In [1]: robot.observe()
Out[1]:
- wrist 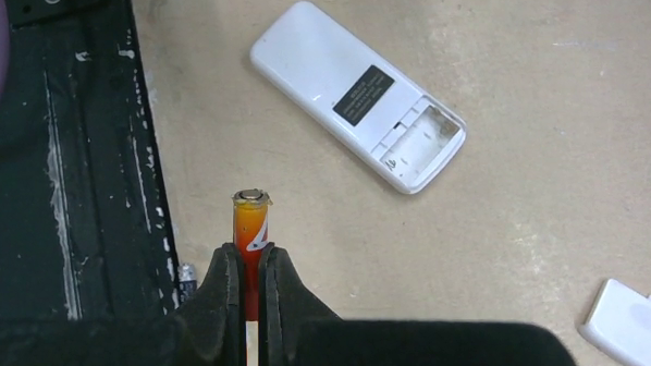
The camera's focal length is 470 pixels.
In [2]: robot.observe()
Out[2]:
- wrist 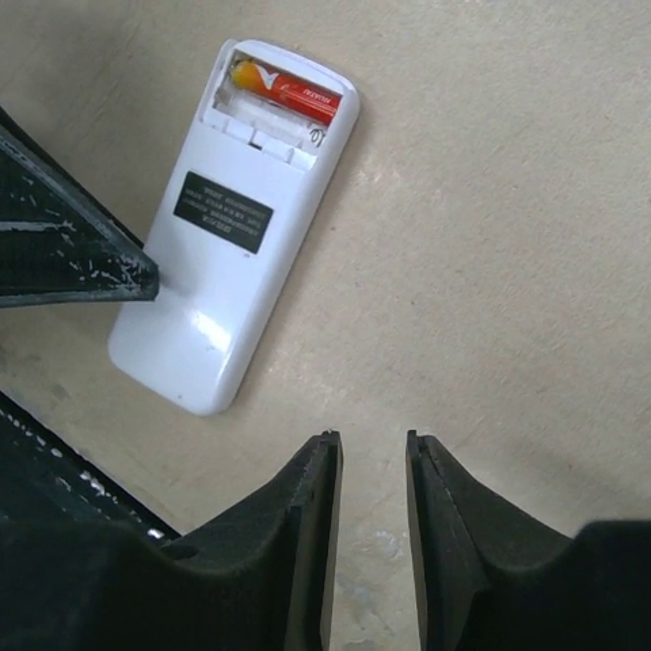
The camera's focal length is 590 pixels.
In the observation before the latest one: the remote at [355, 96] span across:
5cm
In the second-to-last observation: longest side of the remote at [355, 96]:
13cm
